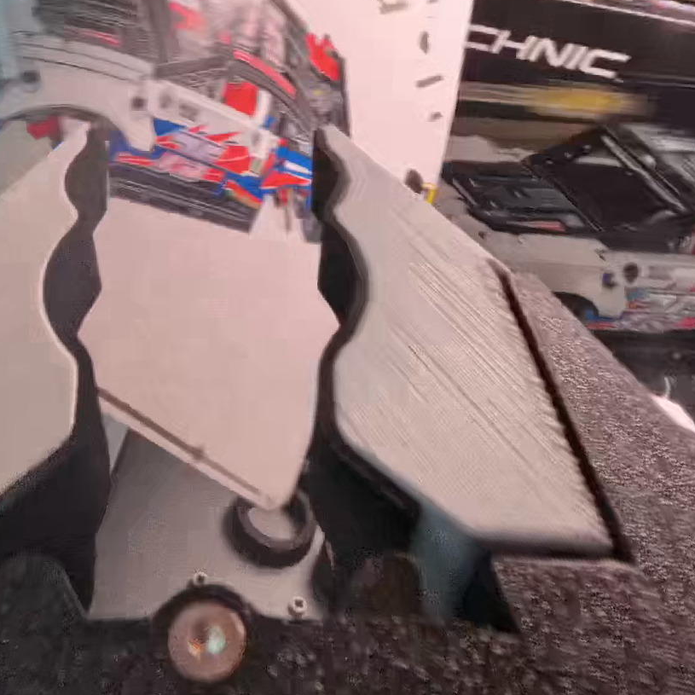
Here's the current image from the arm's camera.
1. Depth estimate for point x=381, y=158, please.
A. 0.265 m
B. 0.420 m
A
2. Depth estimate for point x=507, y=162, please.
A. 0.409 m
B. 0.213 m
A
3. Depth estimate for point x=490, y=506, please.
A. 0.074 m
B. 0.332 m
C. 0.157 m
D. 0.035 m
A
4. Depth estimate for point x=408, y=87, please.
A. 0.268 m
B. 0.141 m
A
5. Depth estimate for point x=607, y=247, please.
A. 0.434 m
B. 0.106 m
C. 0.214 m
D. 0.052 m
A
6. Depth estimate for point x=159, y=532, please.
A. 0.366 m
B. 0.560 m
A
